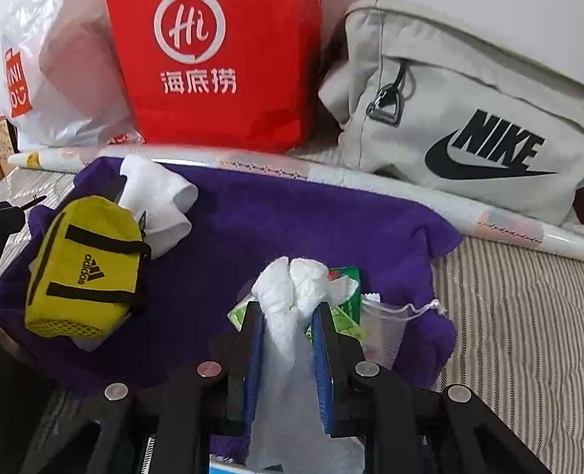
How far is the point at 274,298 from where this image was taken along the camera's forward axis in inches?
4.61

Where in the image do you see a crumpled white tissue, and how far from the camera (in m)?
(292, 287), 0.120 m

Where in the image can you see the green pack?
(355,307)

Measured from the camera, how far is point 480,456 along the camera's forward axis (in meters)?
0.04

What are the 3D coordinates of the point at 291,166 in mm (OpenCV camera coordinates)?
(-1, -63, 268)

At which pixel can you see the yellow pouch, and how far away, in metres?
[85,268], 0.170 metres

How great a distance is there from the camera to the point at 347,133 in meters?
0.29

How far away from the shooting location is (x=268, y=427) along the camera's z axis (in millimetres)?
93

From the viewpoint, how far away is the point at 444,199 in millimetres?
248

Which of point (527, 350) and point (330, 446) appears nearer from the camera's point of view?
point (330, 446)

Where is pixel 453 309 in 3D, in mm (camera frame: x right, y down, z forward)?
(129, 58, 215)

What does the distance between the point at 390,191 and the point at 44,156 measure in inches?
17.62

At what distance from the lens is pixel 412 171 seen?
26.4 centimetres

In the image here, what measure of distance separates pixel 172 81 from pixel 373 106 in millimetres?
219

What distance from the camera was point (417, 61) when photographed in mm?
220

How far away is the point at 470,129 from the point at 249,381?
260mm

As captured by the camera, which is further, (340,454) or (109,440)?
(340,454)

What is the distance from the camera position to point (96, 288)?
163mm

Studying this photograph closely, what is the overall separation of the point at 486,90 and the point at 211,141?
0.30m

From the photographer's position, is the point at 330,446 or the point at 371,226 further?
the point at 371,226
